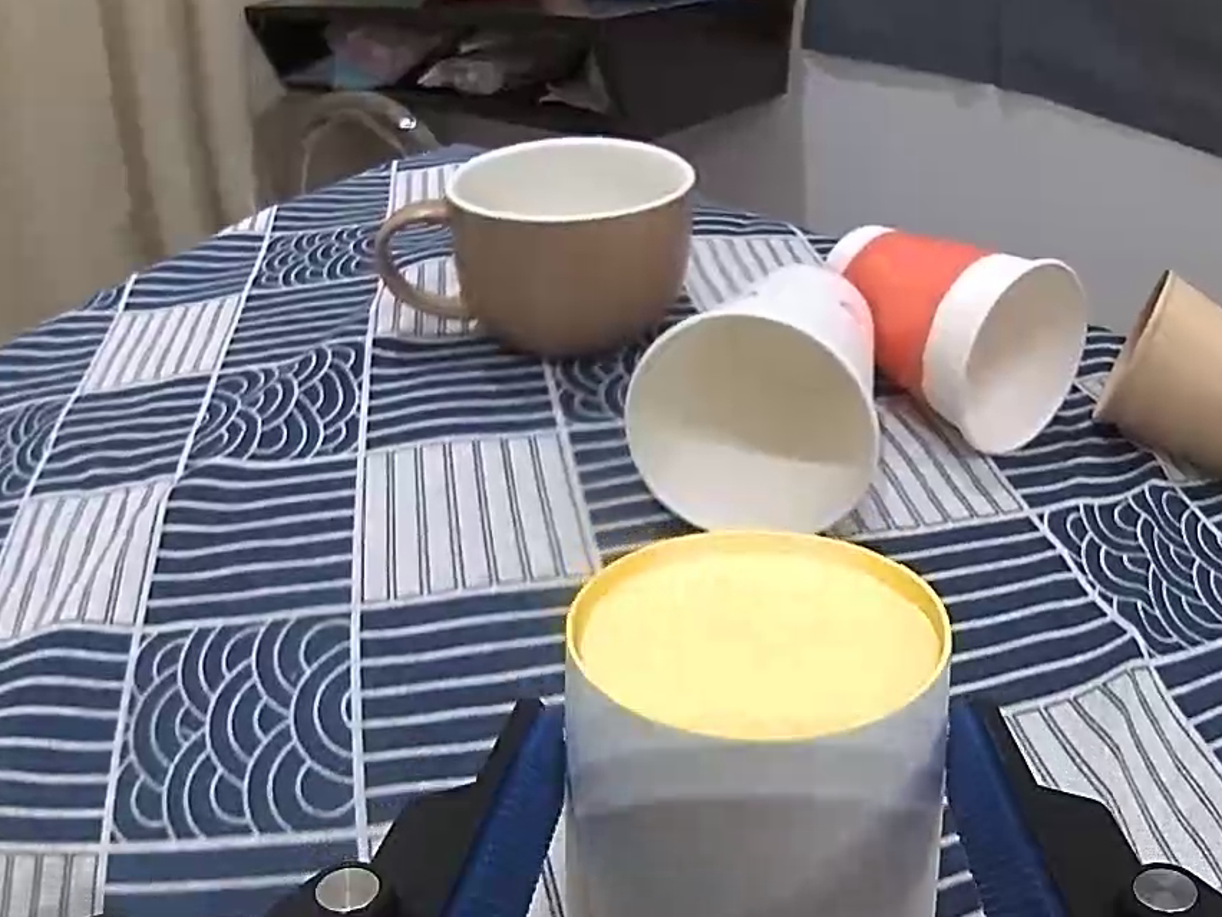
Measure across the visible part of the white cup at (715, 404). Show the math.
Actual size: about 7.4 cm
Endpoints: (622, 409), (872, 396)
Apparent size = sqrt((872 - 622)^2 + (409 - 396)^2) = 250 px
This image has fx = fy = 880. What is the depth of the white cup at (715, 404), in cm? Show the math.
Depth = focal length * actual size / apparent size = 880 * 7.4 / 250 = 26.0 cm
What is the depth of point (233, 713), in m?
0.204
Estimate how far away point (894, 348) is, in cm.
31.4
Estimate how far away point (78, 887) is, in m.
0.155
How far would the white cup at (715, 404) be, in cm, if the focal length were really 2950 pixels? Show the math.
Depth = focal length * actual size / apparent size = 2950 * 7.4 / 250 = 87.3 cm
